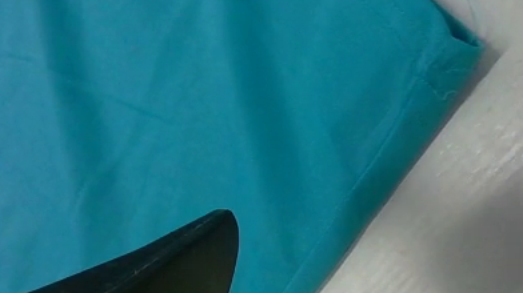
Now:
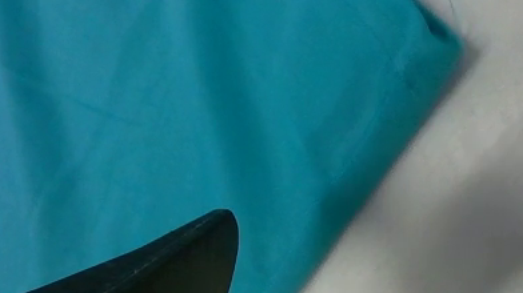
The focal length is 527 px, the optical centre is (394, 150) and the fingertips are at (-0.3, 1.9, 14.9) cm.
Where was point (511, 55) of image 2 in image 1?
out of view
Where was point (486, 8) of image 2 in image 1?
[504, 13]
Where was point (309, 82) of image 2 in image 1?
[337, 82]
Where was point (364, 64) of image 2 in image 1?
[389, 65]
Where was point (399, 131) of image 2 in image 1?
[422, 127]
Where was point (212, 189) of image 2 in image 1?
[244, 183]
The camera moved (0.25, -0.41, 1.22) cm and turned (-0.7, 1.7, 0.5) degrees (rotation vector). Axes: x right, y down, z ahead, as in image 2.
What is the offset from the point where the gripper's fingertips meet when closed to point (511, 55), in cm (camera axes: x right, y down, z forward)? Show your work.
Same point in image 1: out of view, so can't triangulate
Depth by eye ≈ 15.7 cm
Right of the camera = (x - centre x) · depth / focal length = (511 - 394) · 15.7 / 527 = 3.5 cm
Down from the camera = (y - centre y) · depth / focal length = (55 - 150) · 15.7 / 527 = -2.8 cm
From the fingertips = (right, down, depth) - fingertips = (3.5, -2.8, 15.7) - (-0.3, 1.9, 14.9) = (3.8, -4.7, 0.8) cm
Between the fingers? no
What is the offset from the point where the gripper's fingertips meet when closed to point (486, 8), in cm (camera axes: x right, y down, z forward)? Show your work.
Same point in image 1: (504, 13)
Lens distortion: small
Without the rotation = (504, 13) rotated by (0.7, -1.7, -0.5) degrees = (487, 6)
Shift in y = 6 - 8 = -2 px, too small to triangulate
Depth by eye ≈ 16.1 cm
Right of the camera = (x - centre x) · depth / focal length = (486 - 394) · 16.1 / 527 = 2.8 cm
Down from the camera = (y - centre y) · depth / focal length = (8 - 150) · 16.1 / 527 = -4.3 cm
From the fingertips = (right, down, depth) - fingertips = (2.8, -4.3, 16.1) - (-0.3, 1.9, 14.9) = (3.1, -6.2, 1.2) cm
Between the fingers? no
